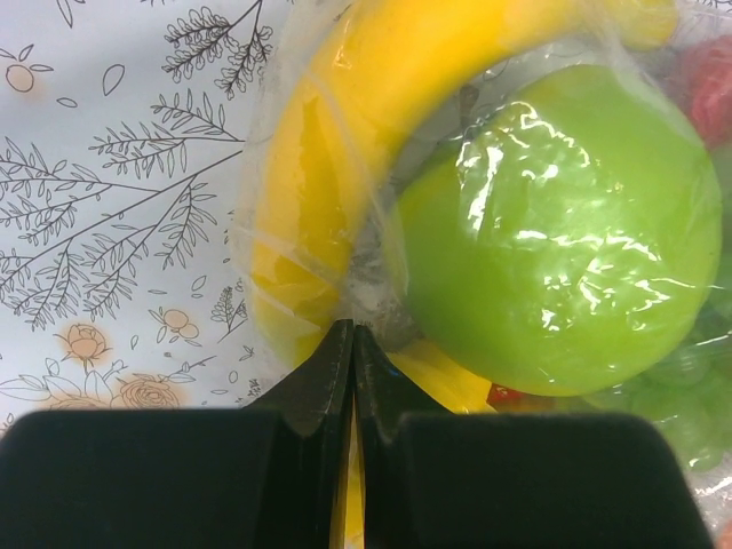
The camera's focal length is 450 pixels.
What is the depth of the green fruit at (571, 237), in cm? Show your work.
True span ≈ 8.4 cm
Edges: (432, 339), (701, 143)
Apparent span = √((701 − 432)² + (339 − 143)²) = 333 px
Distance from the camera = focal length × true span ÷ apparent span = 450 × 8.4 ÷ 333 = 11.4 cm
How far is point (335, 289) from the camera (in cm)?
15.3
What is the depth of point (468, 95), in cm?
13.4
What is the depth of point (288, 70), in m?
0.137
